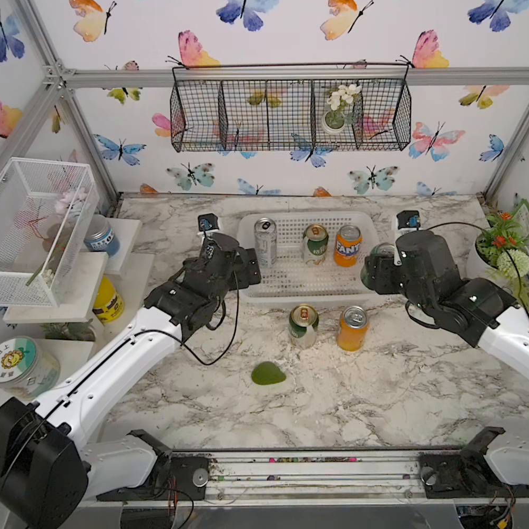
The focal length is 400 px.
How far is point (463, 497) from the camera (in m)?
0.73
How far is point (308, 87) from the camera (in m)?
0.95
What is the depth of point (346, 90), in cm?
89.9
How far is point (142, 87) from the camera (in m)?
1.00
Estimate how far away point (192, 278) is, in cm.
60.8
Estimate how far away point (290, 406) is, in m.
0.84
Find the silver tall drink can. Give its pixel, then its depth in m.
(265, 229), 0.959 m
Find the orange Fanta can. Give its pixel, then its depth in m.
(347, 250), 0.992 m
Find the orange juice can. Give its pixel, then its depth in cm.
(353, 321), 84.4 cm
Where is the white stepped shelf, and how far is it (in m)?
(72, 326), 0.852 m
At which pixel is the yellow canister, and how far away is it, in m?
(109, 304), 0.892 m
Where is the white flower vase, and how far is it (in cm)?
(334, 118), 97.2 cm
